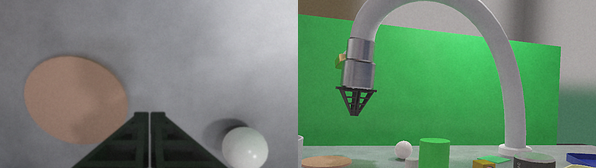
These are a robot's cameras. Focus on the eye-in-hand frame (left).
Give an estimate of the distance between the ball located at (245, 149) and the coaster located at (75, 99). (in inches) 6.3 inches
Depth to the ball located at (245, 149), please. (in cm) 22.3 centimetres
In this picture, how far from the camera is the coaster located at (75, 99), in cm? 24.2 centimetres
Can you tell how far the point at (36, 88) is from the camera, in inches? 9.4 inches
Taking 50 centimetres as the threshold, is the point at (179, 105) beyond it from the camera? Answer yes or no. No
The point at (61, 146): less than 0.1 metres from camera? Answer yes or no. No
